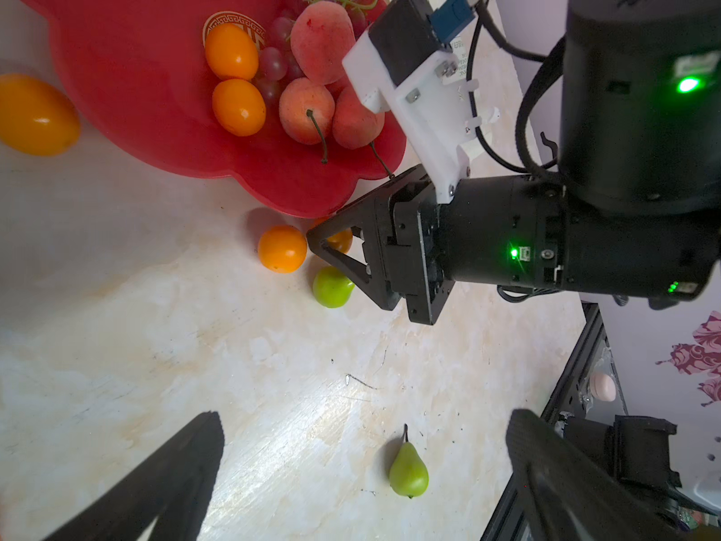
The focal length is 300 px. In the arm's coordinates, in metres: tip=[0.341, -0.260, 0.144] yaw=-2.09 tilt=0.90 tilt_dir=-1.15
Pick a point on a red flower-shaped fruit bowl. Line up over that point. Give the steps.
Red flower-shaped fruit bowl: pixel (139, 81)
Where the gripper would land: (238, 379)
Offset right in the image ~ -0.074 m
Offset up in the image ~ 0.155 m
Image right, in the arm's axes = (cos(yaw), sin(yaw)) = (cos(-2.09), sin(-2.09)) = (-0.496, -0.868)
Image up, in the arm's axes = (-sin(yaw), cos(yaw)) = (0.868, -0.496)
Move = offset right * image right + offset up * image up = -0.074 * (-0.496, -0.868) + 0.155 * (0.868, -0.496) = (0.171, -0.013) m
Goal = tip + move = (0.341, -0.260) + (0.171, -0.013) = (0.512, -0.273) m
Length of the move = sqrt(0.171**2 + (-0.013)**2) = 0.171 m
Lined up already (within 0.02 m)? 0.171 >= 0.02, so no
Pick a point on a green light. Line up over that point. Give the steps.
Green light: pixel (689, 83)
Where the gripper would land: (238, 379)
Offset right in the image ~ 0.047 m
Offset up in the image ~ 0.088 m
Image right, in the arm's axes = (cos(yaw), sin(yaw)) = (cos(-2.09), sin(-2.09)) = (-0.496, -0.868)
Image up, in the arm's axes = (-sin(yaw), cos(yaw)) = (0.868, -0.496)
Move = offset right * image right + offset up * image up = 0.047 * (-0.496, -0.868) + 0.088 * (0.868, -0.496) = (0.053, -0.084) m
Goal = tip + move = (0.341, -0.260) + (0.053, -0.084) = (0.394, -0.344) m
Length of the move = sqrt(0.053**2 + (-0.084)**2) = 0.099 m
Lined up already (within 0.02 m)? 0.099 >= 0.02, so no
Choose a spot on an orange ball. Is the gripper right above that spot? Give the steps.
Orange ball: pixel (284, 243)
Where the gripper would land: (238, 379)
Offset right in the image ~ 0.014 m
Offset up in the image ~ 0.083 m
Image right, in the arm's axes = (cos(yaw), sin(yaw)) = (cos(-2.09), sin(-2.09)) = (-0.496, -0.868)
Image up, in the arm's axes = (-sin(yaw), cos(yaw)) = (0.868, -0.496)
Move = offset right * image right + offset up * image up = 0.014 * (-0.496, -0.868) + 0.083 * (0.868, -0.496) = (0.065, -0.053) m
Goal = tip + move = (0.341, -0.260) + (0.065, -0.053) = (0.406, -0.313) m
Length of the move = sqrt(0.065**2 + (-0.053)**2) = 0.084 m
Lined up (within 0.02 m)? 0.084 >= 0.02, so no
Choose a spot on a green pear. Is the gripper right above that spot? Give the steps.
Green pear: pixel (407, 476)
Where the gripper would land: (238, 379)
Offset right in the image ~ 0.132 m
Offset up in the image ~ -0.079 m
Image right, in the arm's axes = (cos(yaw), sin(yaw)) = (cos(-2.09), sin(-2.09)) = (-0.496, -0.868)
Image up, in the arm's axes = (-sin(yaw), cos(yaw)) = (0.868, -0.496)
Move = offset right * image right + offset up * image up = 0.132 * (-0.496, -0.868) + (-0.079) * (0.868, -0.496) = (-0.134, -0.075) m
Goal = tip + move = (0.341, -0.260) + (-0.134, -0.075) = (0.207, -0.335) m
Length of the move = sqrt((-0.134)**2 + (-0.075)**2) = 0.154 m
Lined up (within 0.02 m)? 0.154 >= 0.02, so no
